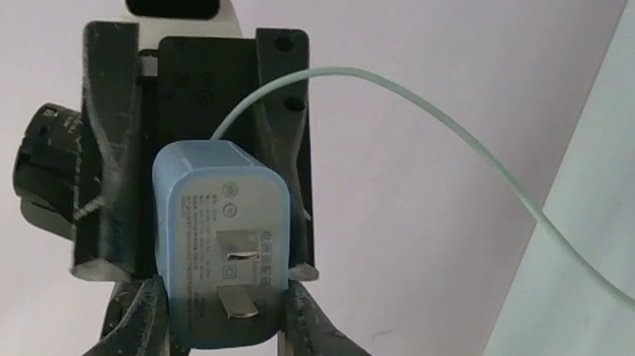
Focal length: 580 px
Is the pointing axis of your fingers within 1.6 cm of the plug near (219, 194)?
[A] No [B] Yes
[A] No
What's the depth to the plug near (219, 194)?
[A] 19.3 cm [B] 5.2 cm [C] 12.4 cm [D] 8.0 cm
[C] 12.4 cm
